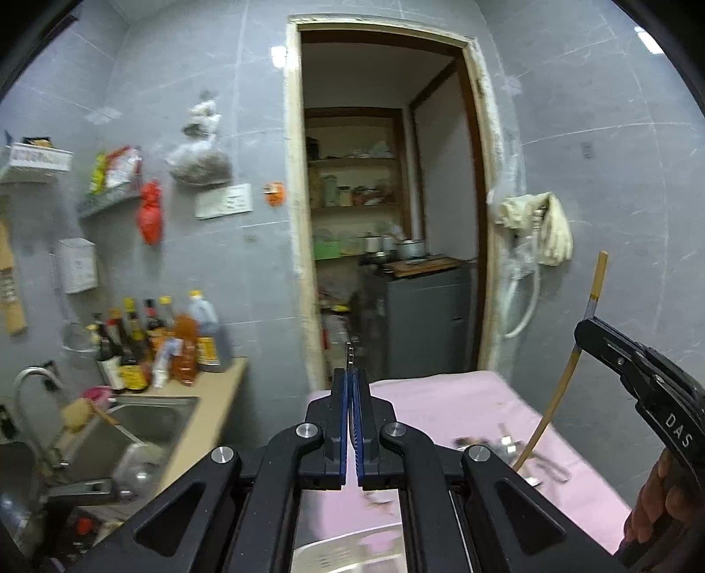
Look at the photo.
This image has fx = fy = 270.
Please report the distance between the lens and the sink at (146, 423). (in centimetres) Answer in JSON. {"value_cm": 56.5}
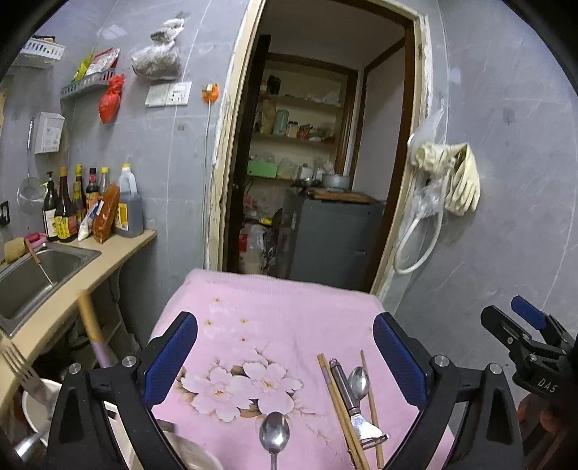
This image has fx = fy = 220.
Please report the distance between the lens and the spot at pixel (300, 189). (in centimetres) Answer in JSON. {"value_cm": 143.0}
